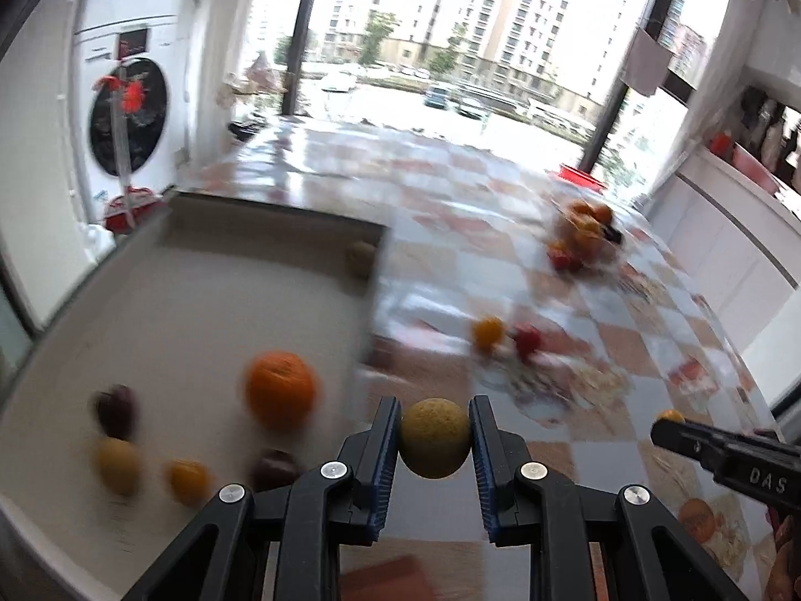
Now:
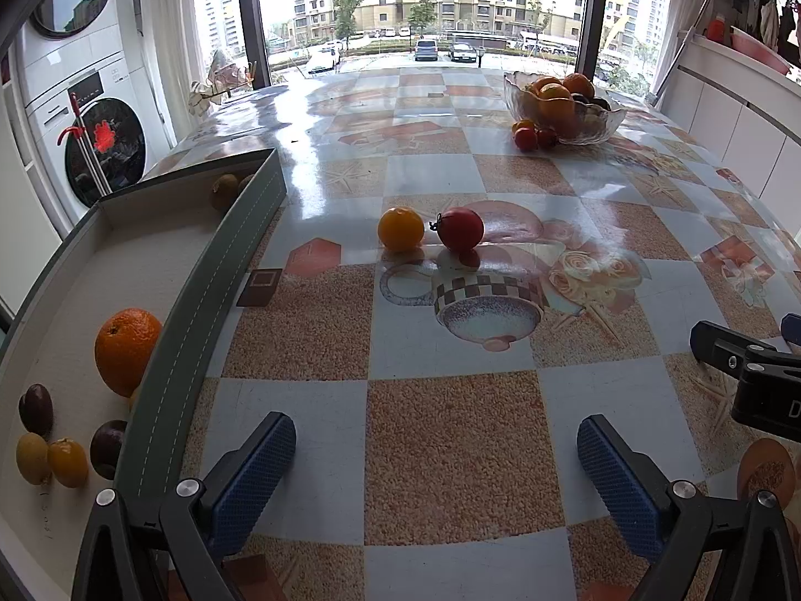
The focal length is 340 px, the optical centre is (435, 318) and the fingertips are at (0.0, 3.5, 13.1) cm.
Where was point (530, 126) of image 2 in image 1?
[565, 250]
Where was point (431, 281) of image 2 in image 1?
[507, 375]
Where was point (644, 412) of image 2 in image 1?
[625, 473]
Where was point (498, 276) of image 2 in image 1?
[546, 378]
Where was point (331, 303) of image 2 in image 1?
[441, 379]
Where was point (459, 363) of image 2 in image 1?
[528, 434]
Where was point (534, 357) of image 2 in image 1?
[568, 434]
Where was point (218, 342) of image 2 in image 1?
[355, 392]
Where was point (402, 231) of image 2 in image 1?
[492, 336]
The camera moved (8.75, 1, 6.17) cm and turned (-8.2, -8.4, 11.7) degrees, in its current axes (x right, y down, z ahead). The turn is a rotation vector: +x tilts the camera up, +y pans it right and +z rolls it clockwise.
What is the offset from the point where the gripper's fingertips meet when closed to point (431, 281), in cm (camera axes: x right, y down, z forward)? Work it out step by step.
In image 1: (507, 375)
Lens distortion: small
Corrected for the turn = (507, 375) rotated by (8.2, 8.4, -11.7) degrees = (565, 306)
Parallax in x = 565 - 431 = 134 px
Pixels from centre = 565 - 435 = 130 px
Depth = (focal length · move right - pixels from centre · move ahead) / parallax = (340 · 8.75 - 130 · 6.17) / 134 = (2975 - 802.1) / 134 = 2172.9 / 134 = 16.2 cm
Right of the camera = (x - centre x) · depth / focal length = (431 - 435) · 16.2 / 340 = -0.2 cm
Down from the camera = (y - centre y) · depth / focal length = (281 - 318) · 16.2 / 340 = -1.8 cm
From the fingertips = (right, down, depth) - fingertips = (-0.2, -1.8, 16.2) - (0.0, 3.5, 13.1) = (-0.2, -5.3, 3.1) cm
Between the fingers? no
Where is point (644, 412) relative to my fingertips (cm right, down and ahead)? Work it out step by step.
In image 1: (625, 473)
Lens distortion: too large to triangulate
Depth ≈ 11.7 cm
Right of the camera ≈ 8.6 cm
Down from the camera ≈ 3.8 cm
From the fingertips = (right, down, depth) - fingertips = (8.6, 3.8, 11.7) - (0.0, 3.5, 13.1) = (8.6, 0.3, -1.4) cm
Between the fingers? no
